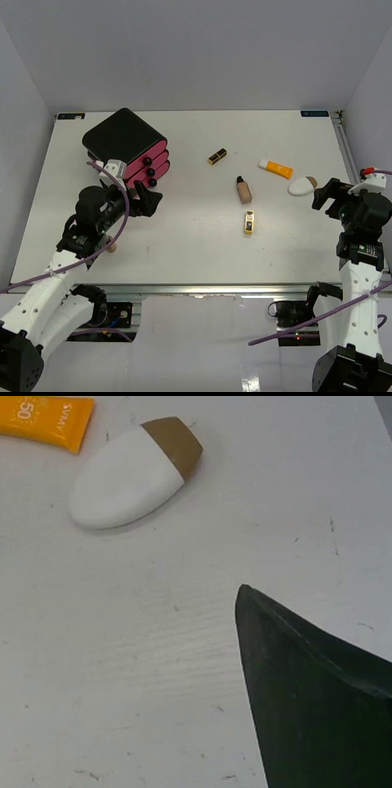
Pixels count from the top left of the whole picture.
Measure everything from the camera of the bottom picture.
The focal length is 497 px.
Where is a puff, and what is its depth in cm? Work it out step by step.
Location: (130, 475)
Opposite edges: (71, 516), (193, 434)
Size in the image = √((193 - 71)² + (516 - 434)²) = 147 px
Physical size ≈ 9.9 cm
Distance = focal length · physical size / size in the image = 497 · 9.9 / 147 = 33.5 cm
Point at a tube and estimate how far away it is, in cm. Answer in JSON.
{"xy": [23, 419], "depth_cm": 37.3}
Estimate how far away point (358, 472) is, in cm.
31.9
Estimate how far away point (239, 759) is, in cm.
27.9
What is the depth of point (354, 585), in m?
0.296
